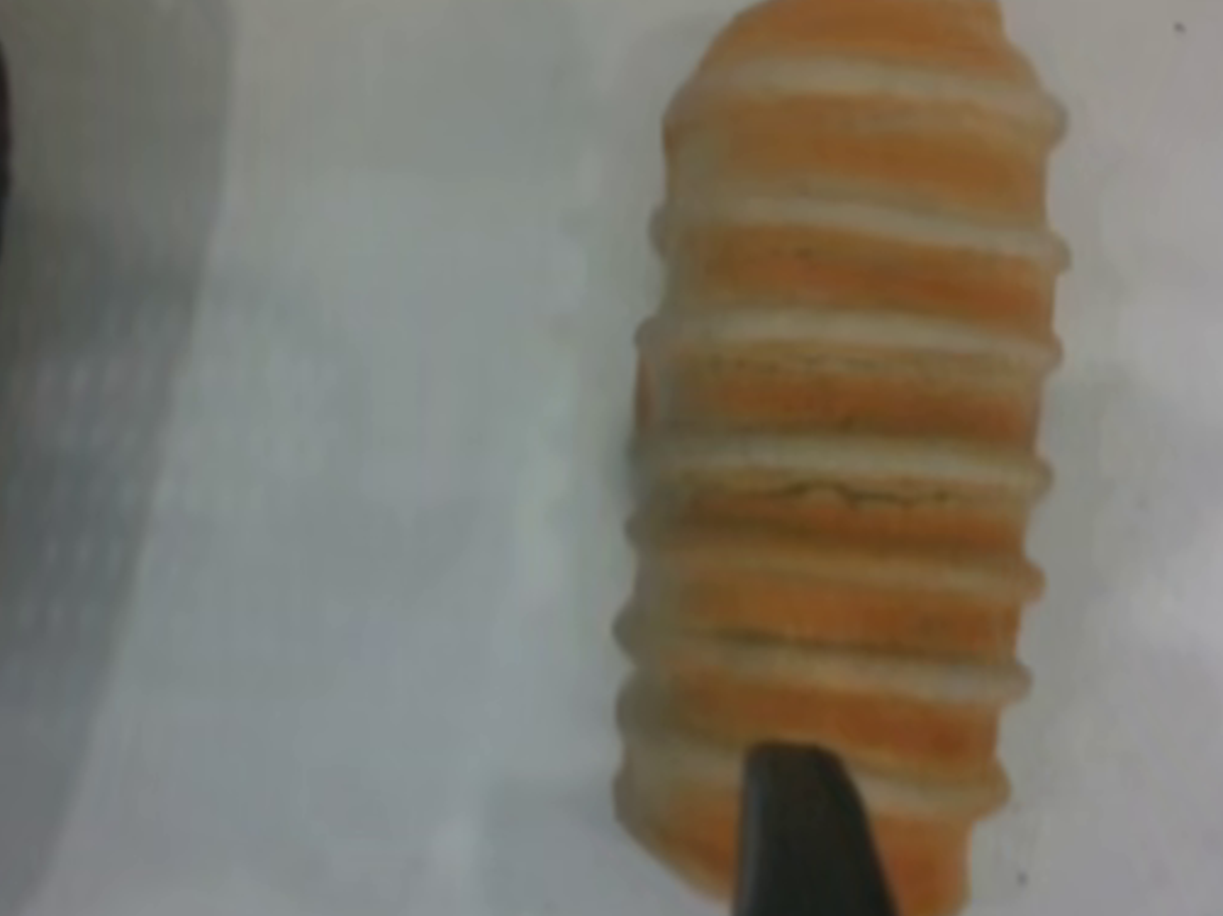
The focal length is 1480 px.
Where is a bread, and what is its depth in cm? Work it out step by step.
Location: (849, 349)
Edge pixels: (636, 432), (1046, 465)
Size in the image = √((1046 - 636)² + (465 - 432)²) = 411 px
Real size ≈ 6.3 cm
Depth = focal length · real size / size in the image = 1480 · 6.3 / 411 = 22.7 cm
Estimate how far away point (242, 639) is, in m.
0.264
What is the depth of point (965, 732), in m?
0.221
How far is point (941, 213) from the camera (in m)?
0.225
